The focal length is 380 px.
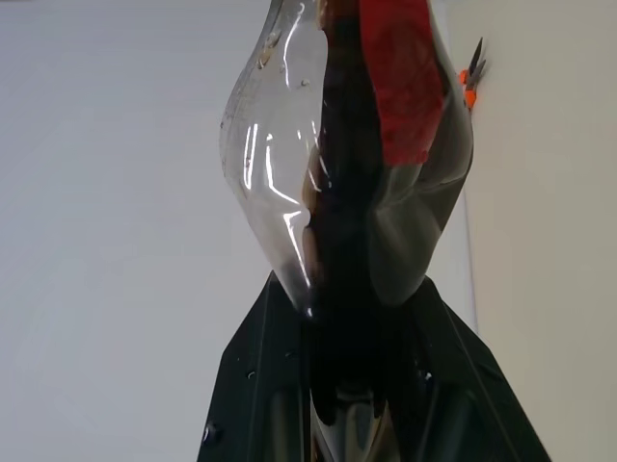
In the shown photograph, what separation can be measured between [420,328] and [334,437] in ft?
0.101

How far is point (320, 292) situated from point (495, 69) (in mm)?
551

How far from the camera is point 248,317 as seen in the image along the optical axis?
6.9 centimetres

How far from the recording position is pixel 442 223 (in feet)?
0.225

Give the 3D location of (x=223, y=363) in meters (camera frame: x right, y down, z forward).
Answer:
(-0.014, 0.021, 0.062)

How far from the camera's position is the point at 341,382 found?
0.072m

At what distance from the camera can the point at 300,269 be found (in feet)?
0.208

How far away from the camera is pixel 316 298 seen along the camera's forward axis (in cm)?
6.5

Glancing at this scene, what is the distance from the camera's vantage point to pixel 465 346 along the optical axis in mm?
65

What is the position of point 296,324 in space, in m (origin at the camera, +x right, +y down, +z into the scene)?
(-0.002, 0.016, 0.067)

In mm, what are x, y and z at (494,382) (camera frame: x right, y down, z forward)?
(31, 25, 62)

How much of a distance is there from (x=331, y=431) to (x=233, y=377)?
0.095ft

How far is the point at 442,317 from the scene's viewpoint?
0.069 metres

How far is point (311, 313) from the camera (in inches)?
2.60

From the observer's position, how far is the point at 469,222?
1.835ft

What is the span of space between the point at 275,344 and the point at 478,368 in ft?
0.112
